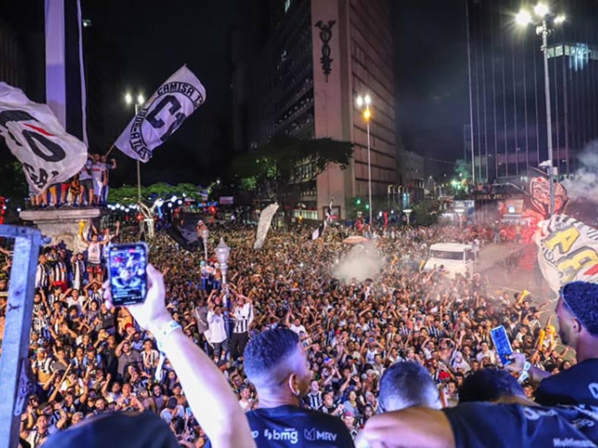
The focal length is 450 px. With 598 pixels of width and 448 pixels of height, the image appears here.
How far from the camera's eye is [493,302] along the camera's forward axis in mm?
14338

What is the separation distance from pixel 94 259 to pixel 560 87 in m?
71.5

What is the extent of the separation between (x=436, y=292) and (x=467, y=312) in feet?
15.0

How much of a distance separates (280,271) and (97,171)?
9183mm

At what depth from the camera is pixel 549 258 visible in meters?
8.82

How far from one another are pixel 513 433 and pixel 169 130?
560 inches

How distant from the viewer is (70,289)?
11825 mm

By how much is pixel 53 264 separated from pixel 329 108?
171 feet

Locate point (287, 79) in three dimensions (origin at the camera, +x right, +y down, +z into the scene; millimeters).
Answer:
(-1905, -24515, 75646)

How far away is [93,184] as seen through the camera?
19.2 m

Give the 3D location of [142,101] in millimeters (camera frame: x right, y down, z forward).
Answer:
(-7158, -5616, 20508)

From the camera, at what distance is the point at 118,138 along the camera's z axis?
13.8 meters

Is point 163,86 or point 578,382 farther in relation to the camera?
point 163,86

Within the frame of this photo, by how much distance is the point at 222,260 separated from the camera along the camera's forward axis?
39.2 ft

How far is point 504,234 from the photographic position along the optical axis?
3992 centimetres

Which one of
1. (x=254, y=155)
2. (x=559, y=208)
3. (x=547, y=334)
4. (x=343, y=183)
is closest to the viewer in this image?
(x=547, y=334)

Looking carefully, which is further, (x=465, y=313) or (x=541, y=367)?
(x=465, y=313)

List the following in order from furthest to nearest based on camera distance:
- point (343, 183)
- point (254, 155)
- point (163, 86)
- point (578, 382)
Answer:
point (343, 183)
point (254, 155)
point (163, 86)
point (578, 382)

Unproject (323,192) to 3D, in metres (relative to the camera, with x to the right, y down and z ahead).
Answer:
(3.25, -4.21, 60.16)

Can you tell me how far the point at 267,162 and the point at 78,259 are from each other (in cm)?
3637

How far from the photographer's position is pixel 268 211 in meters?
20.5

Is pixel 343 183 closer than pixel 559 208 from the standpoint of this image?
No

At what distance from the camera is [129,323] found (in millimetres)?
9716
